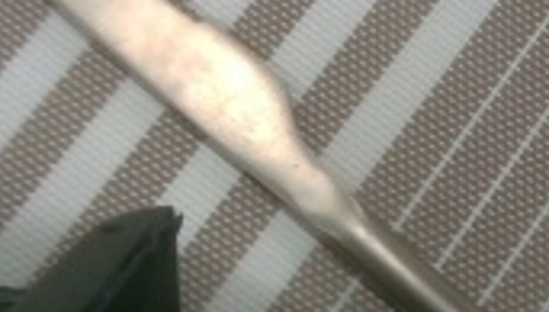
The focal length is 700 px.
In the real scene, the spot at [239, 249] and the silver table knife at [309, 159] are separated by 0.026m, point to point.
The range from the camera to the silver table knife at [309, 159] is 0.158m.
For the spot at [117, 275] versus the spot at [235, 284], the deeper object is the spot at [235, 284].
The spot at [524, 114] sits 0.161m from the camera.
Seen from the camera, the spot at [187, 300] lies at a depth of 0.156m.
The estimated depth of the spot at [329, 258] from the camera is 0.156m.
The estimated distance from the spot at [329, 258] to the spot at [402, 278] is 0.017m.
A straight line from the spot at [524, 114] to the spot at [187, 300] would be 0.089m long.
